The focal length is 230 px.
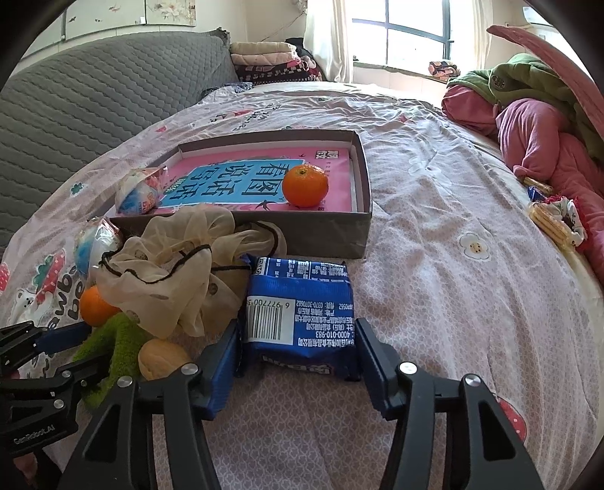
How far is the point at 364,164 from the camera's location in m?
0.20

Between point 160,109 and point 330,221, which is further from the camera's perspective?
point 160,109

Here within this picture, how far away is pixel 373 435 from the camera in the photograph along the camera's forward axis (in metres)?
0.08

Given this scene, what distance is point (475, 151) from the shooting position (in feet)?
1.06

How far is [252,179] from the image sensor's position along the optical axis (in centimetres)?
25.1

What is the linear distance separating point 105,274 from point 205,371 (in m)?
0.09

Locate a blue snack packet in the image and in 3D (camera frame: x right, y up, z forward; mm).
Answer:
(298, 315), at (-1, -23, 103)

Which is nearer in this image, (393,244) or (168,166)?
(393,244)

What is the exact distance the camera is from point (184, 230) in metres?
0.13

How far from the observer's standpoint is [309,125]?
1.373ft

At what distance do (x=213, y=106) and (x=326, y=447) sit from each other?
905 millimetres

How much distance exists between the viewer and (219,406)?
0.07 meters

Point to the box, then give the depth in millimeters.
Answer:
(355, 225), 145 millimeters

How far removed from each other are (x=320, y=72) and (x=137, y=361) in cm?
262.8

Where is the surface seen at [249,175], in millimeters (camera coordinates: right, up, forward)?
(-60, 106, 259)

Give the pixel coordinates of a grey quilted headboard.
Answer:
(94,101)

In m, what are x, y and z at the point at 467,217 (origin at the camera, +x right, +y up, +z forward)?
(0.178, 0.049, 0.195)

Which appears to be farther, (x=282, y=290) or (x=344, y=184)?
(x=344, y=184)

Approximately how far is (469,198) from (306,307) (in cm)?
25.9

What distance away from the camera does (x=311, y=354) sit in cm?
9.5
